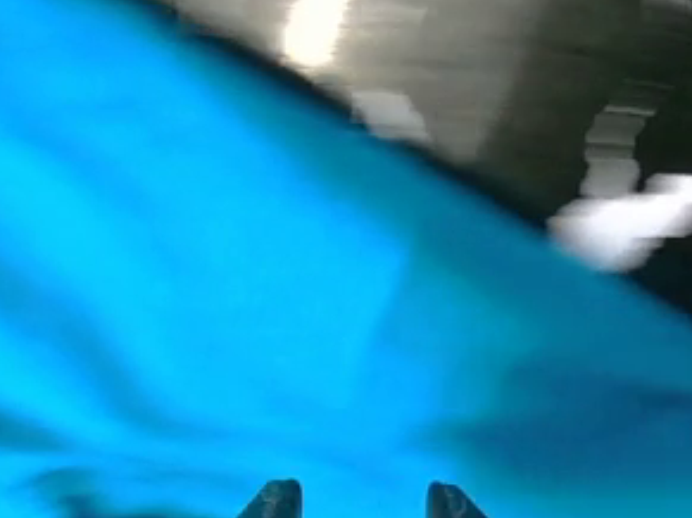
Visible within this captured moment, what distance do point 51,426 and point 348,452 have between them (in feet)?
0.240

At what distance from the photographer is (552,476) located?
6.00 inches

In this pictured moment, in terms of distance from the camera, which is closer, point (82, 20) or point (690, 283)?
point (690, 283)

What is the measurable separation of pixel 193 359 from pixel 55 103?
52 mm

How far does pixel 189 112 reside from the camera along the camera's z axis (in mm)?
152

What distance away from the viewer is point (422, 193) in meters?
0.142

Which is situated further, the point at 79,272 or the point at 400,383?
the point at 79,272

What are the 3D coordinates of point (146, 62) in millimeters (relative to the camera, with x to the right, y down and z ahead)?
(-31, -30, 152)

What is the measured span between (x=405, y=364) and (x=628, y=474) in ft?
0.134

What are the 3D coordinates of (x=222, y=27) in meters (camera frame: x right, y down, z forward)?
(-0.019, -0.035, 0.147)

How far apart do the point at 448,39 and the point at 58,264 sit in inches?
3.72

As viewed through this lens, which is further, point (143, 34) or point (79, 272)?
point (79, 272)

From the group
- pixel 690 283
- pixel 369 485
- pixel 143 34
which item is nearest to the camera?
pixel 690 283

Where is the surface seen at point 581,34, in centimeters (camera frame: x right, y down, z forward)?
(3.0, -2.8, 12.1)

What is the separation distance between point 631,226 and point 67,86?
3.70 inches

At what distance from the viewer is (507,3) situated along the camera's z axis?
12.4 centimetres

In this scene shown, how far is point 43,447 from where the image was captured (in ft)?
0.699

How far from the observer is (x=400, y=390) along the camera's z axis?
161mm

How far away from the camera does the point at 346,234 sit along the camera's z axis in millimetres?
150

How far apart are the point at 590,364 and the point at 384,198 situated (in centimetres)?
4.1

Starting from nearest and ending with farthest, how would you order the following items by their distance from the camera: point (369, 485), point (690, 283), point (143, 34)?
point (690, 283)
point (143, 34)
point (369, 485)

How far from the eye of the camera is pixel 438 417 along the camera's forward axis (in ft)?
0.525

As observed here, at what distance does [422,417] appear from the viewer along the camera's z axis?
162 mm
